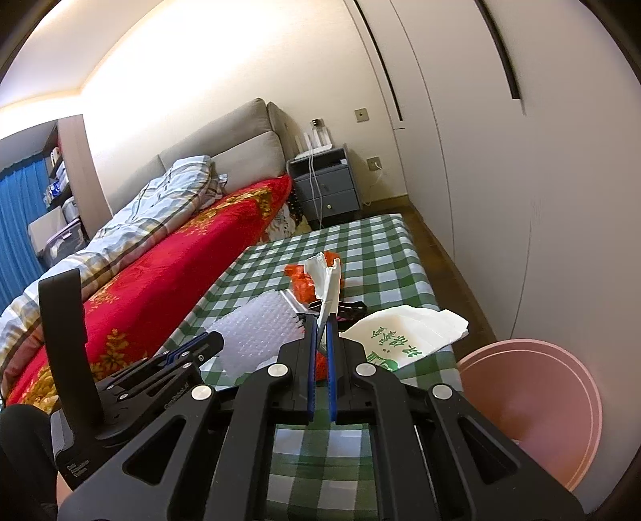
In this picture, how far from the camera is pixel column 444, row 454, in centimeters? 4.4 centimeters.
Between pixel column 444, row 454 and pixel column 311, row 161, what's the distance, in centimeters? 138.6 centimeters.
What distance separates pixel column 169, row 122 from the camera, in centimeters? 144.4 centimeters.
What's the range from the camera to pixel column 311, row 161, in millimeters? 1283 millimeters.
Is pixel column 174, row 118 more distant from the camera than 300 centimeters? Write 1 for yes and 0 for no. 0
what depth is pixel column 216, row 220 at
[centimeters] 78.4 centimeters.
